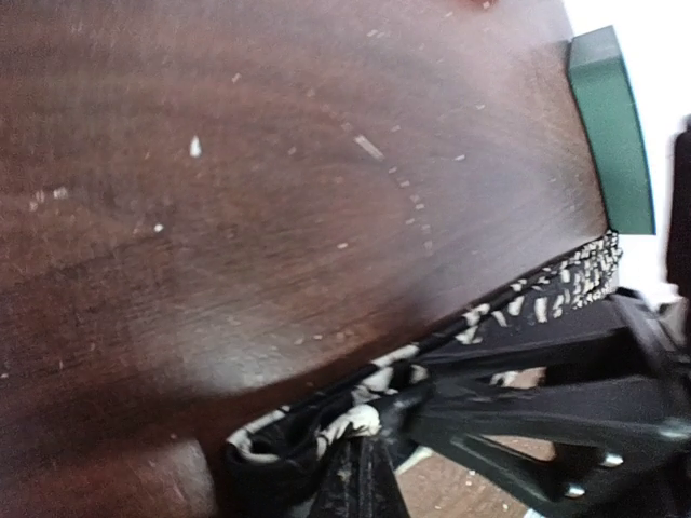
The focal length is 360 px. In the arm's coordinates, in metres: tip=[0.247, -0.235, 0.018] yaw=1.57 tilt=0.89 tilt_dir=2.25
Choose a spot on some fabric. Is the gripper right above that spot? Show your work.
Fabric: at (279, 458)
Spot straight below the gripper: (328, 440)
Gap right in the image ≈ -0.025 m
Gap up in the image ≈ 0.006 m (measured parallel to the ground, though from here the point appears below the landing spot)
Image right, in the arm's axes = (cos(yaw), sin(yaw)) = (cos(1.57), sin(1.57)) = (0.001, 1.000)
Image up, in the arm's axes = (-sin(yaw), cos(yaw)) = (-1.000, 0.001)
Move = gap right × image right + gap up × image up = -0.025 × (0.001, 1.000) + 0.006 × (-1.000, 0.001) = (-0.006, -0.025) m
New position = tip + move = (0.247, -0.235) + (-0.006, -0.025) = (0.241, -0.260) m
Distance to move = √((-0.006)² + (-0.025)²) = 0.026 m
Lined up (within 0.02 m)? 0.026 ≥ 0.02, so no
